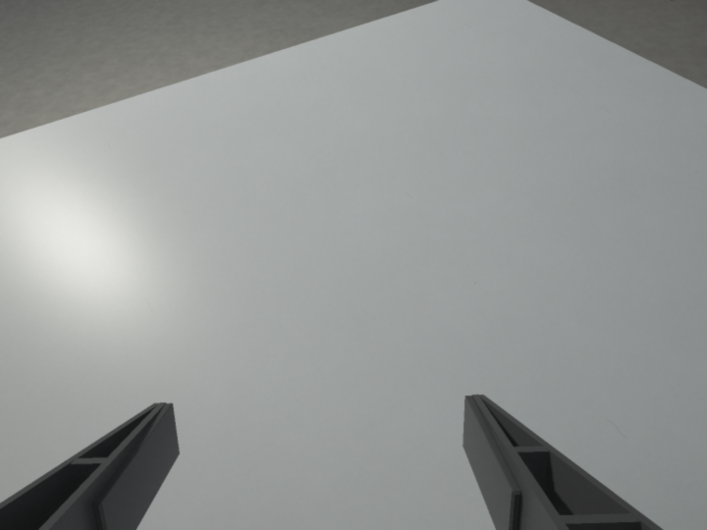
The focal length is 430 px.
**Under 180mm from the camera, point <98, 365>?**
No

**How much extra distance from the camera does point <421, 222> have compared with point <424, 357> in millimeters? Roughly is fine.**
73

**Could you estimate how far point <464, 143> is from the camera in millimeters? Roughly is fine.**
416

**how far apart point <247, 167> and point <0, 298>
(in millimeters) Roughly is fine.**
228

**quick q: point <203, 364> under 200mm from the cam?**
No

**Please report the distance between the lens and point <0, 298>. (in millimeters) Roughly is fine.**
343

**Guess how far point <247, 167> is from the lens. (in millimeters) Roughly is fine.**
419

